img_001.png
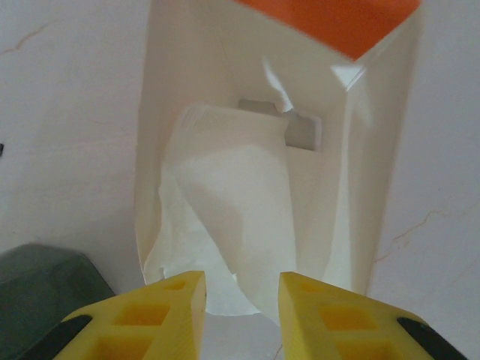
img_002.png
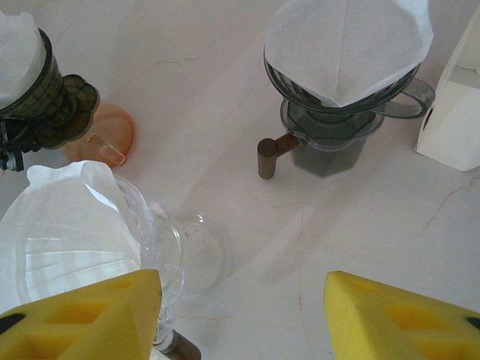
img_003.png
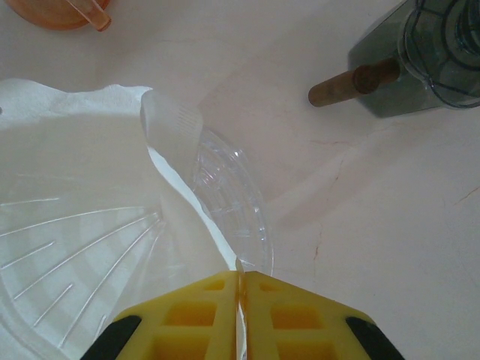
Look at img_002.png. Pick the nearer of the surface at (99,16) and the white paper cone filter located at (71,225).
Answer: white paper cone filter located at (71,225)
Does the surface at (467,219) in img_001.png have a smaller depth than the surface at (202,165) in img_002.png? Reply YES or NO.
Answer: YES.
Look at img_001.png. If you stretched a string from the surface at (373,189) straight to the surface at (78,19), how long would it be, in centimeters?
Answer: 21.3
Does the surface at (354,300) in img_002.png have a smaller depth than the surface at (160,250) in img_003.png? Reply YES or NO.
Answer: YES.
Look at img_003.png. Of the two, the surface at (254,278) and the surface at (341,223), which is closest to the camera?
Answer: surface at (254,278)
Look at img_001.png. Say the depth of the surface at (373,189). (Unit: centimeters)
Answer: 18.8
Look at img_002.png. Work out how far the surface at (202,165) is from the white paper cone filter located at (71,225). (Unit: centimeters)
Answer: 19.9
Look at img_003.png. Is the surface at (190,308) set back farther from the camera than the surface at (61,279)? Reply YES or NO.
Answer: NO.
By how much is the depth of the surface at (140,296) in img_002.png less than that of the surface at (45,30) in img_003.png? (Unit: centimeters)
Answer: 19.1
